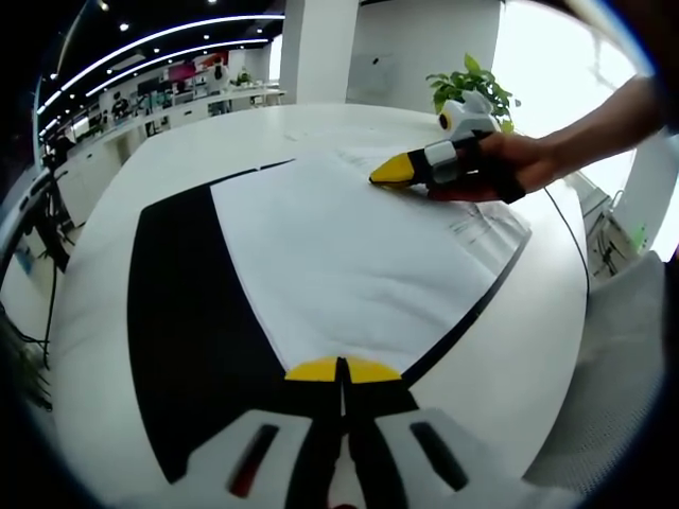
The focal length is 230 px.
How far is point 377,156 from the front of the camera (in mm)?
345

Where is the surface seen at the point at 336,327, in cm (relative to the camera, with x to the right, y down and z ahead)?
(-0.3, 4.6, 13.6)

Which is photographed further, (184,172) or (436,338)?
(184,172)

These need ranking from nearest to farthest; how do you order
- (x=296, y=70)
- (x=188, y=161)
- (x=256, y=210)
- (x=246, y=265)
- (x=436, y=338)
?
(x=436, y=338)
(x=246, y=265)
(x=256, y=210)
(x=188, y=161)
(x=296, y=70)

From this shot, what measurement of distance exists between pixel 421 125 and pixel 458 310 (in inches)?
33.64

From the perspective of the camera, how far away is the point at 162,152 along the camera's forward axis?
0.386m

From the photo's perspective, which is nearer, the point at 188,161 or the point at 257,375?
the point at 257,375

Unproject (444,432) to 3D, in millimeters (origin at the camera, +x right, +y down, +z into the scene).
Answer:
(32, 55, 47)

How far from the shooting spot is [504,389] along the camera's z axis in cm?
10.5

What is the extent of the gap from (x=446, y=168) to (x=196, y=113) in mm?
2270

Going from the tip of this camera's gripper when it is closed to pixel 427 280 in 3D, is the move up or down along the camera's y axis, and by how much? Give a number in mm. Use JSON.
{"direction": "up", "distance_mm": 38}

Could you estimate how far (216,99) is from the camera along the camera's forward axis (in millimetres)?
1629

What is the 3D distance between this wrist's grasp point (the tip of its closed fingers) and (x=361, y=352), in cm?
1.2

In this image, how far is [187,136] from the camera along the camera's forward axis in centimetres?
47.7

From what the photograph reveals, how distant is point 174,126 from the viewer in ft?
4.529

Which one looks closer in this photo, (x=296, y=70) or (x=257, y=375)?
(x=257, y=375)

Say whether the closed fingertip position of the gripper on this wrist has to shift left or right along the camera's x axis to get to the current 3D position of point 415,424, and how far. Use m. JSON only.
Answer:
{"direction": "right", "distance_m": 0.020}

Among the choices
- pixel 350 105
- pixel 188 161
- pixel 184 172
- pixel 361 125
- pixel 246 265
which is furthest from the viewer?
pixel 350 105

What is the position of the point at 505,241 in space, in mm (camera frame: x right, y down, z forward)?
(196, -16, 215)

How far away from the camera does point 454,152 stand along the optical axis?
7.62 inches

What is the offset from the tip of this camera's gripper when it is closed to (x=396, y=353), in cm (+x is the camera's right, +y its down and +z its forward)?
(3.0, 0.3, 1.0)

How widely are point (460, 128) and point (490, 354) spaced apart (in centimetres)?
24.5

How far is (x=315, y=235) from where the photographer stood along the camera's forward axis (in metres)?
0.195

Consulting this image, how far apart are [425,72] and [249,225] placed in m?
2.983

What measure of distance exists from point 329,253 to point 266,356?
0.094 meters

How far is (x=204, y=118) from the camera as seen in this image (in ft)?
4.994

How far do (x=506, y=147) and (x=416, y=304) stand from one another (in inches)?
8.18
